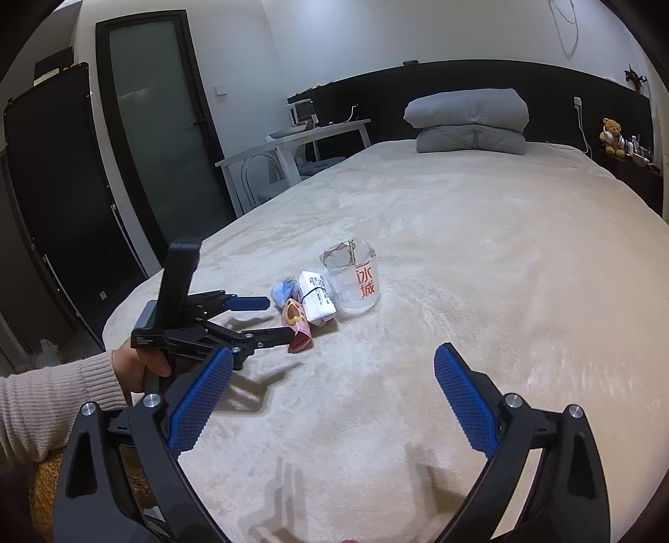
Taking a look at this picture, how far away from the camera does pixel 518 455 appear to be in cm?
4.2

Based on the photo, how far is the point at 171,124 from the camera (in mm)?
1152

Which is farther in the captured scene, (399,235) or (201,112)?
(201,112)

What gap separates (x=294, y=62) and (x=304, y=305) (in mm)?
2331

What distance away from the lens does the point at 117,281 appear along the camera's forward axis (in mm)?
930

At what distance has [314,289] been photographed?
1.060 ft

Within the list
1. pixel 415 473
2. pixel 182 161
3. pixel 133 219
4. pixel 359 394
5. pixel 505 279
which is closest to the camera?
pixel 415 473

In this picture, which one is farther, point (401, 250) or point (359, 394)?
point (401, 250)

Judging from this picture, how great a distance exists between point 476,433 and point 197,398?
99 millimetres

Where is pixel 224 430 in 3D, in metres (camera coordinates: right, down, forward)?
(-0.114, 0.165, 0.212)

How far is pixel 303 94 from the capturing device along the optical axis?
182.1 cm

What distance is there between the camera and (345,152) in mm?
1926

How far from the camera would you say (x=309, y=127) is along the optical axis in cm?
123.1

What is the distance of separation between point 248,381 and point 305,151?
219.2 cm

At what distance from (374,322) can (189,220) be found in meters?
1.494

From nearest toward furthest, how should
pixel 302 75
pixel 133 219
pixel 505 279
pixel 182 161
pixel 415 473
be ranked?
pixel 415 473 < pixel 505 279 < pixel 133 219 < pixel 182 161 < pixel 302 75

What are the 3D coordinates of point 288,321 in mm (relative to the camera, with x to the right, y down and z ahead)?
(-55, 60, 303)

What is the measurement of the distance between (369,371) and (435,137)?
133.8cm

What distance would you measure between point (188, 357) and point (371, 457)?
0.176m

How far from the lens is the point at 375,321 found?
29.8 cm

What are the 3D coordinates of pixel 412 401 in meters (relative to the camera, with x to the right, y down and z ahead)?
(0.068, 0.112, 0.195)

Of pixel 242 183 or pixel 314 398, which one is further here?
pixel 242 183

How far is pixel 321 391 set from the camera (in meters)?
0.230
